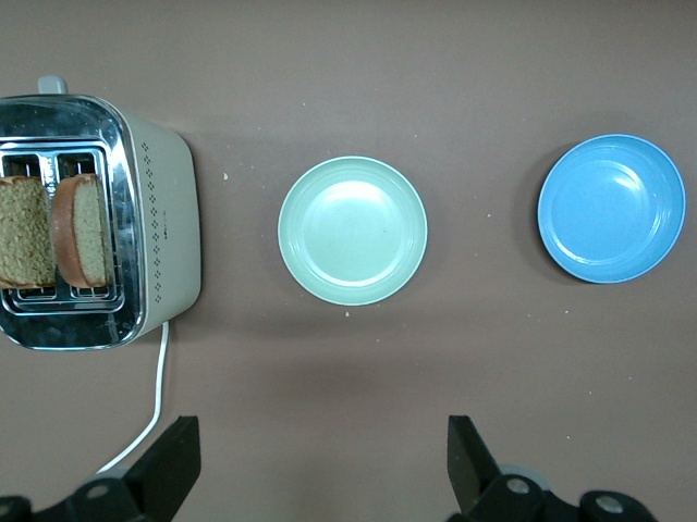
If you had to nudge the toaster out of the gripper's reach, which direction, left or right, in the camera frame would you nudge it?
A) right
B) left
B
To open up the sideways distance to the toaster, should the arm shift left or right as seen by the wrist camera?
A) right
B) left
A
